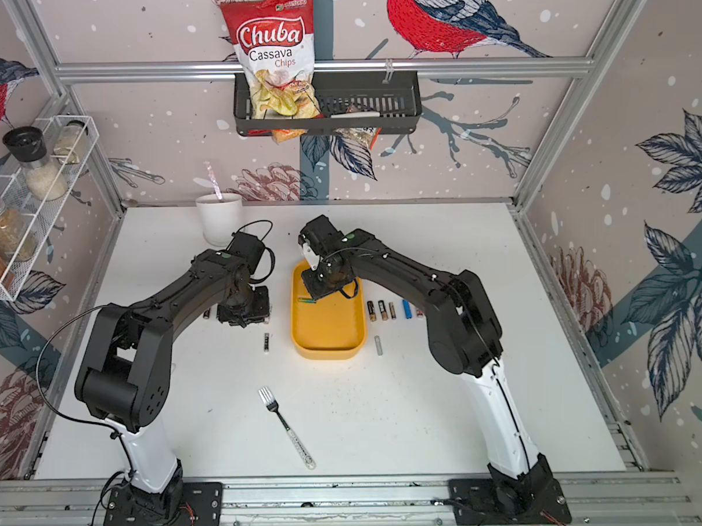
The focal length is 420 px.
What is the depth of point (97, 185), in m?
1.182
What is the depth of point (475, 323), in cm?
61.4
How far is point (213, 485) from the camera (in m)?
0.764
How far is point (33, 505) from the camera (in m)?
0.765
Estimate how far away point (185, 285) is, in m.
0.592
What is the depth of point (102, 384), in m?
0.492
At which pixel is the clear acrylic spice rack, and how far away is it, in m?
(42, 165), 0.771 m
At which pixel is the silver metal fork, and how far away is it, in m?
(269, 401), 0.868 m
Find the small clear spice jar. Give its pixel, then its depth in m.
(72, 135), 0.884 m
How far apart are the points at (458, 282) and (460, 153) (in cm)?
68.3
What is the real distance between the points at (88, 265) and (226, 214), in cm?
43.0
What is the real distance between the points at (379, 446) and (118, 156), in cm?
96.5
